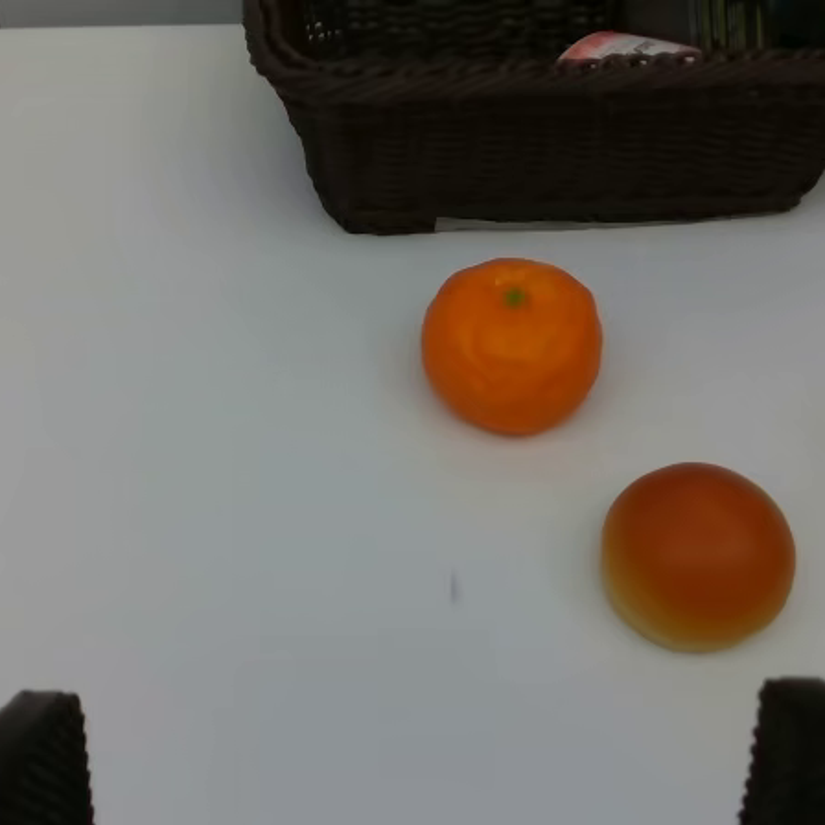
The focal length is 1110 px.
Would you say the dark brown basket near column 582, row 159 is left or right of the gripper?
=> Right.
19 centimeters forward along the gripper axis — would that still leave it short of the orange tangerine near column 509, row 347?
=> Yes.
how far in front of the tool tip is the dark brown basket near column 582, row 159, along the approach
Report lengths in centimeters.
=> 37.6 centimeters.
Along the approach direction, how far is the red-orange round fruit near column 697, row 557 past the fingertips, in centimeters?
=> 21.1 centimeters.
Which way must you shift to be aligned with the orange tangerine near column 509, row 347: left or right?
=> Right.
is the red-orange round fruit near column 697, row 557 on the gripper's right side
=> Yes.
